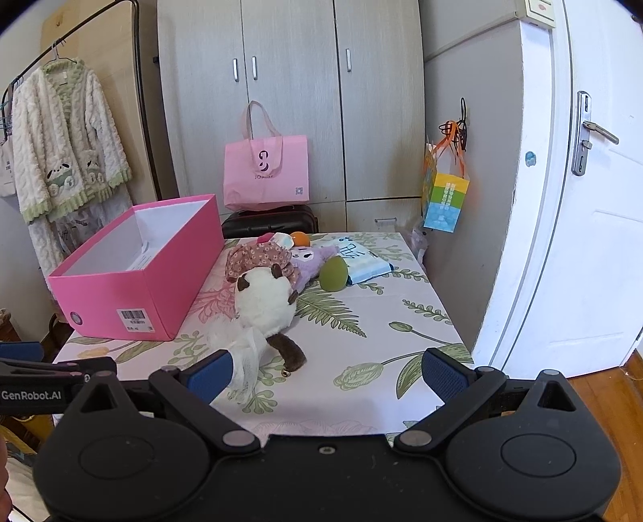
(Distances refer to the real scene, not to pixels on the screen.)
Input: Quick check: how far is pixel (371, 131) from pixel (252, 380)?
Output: 107.2 centimetres
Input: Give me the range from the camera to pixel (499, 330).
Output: 79.0 centimetres
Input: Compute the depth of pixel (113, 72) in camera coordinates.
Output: 82.6 centimetres
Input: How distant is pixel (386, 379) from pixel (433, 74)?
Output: 118.2 centimetres
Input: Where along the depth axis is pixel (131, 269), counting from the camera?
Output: 51.2 centimetres
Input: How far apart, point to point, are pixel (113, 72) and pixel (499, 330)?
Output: 184.2 centimetres
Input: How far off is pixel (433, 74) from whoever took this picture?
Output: 91.9 centimetres
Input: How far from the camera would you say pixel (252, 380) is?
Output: 28.8 centimetres
